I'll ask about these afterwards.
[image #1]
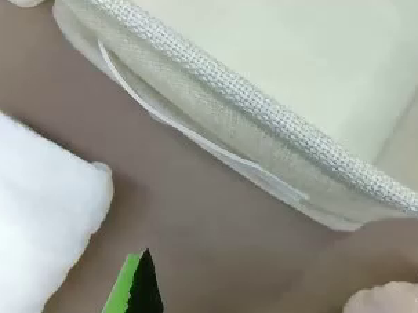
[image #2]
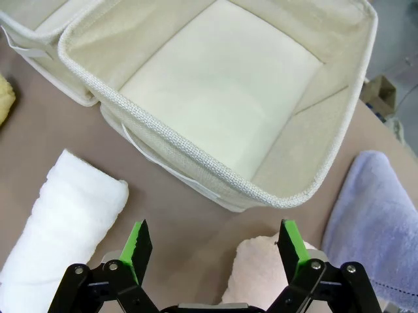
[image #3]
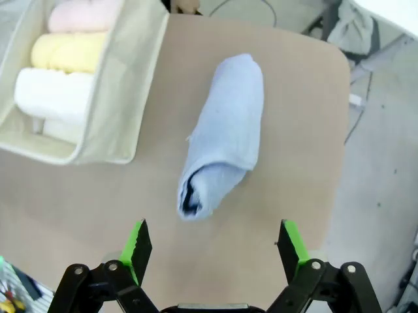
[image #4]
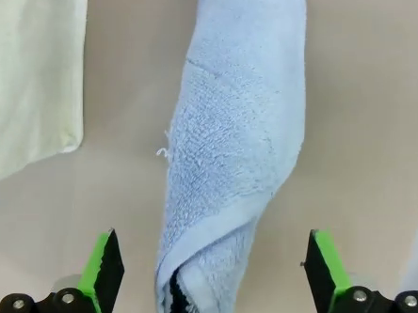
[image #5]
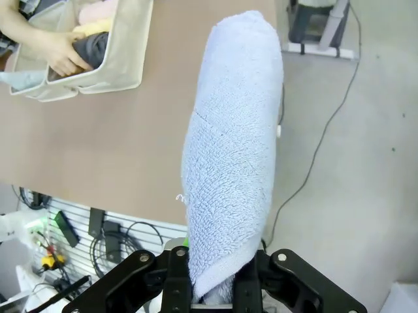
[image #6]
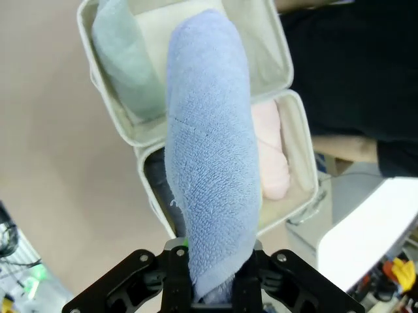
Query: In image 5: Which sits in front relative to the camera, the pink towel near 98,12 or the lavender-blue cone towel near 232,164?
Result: The lavender-blue cone towel.
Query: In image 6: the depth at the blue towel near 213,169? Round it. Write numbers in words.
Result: Eleven centimetres.
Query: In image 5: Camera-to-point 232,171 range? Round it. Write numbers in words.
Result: Eleven centimetres.
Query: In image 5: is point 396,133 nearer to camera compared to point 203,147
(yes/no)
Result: No.
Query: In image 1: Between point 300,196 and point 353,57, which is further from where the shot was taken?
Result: Point 353,57.
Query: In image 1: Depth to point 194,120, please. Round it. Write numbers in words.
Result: Twenty-one centimetres.
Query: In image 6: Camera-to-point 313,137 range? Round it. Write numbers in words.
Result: Sixty-one centimetres.
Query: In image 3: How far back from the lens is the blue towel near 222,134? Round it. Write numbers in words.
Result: Twenty centimetres.
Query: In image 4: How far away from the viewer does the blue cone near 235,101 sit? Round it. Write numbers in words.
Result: Fourteen centimetres.
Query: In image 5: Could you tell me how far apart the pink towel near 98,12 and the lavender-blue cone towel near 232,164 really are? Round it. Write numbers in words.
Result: Sixty-five centimetres.
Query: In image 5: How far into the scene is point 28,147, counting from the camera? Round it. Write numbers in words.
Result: Sixty-eight centimetres.
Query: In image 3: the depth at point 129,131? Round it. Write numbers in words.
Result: Thirty-four centimetres.
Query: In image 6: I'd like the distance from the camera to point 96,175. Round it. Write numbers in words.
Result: Forty-two centimetres.
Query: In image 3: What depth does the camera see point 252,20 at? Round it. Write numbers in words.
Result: One hundred twenty-two centimetres.
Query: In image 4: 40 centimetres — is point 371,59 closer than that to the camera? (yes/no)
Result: Yes.
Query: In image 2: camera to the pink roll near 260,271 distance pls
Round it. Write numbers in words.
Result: Twenty-one centimetres.
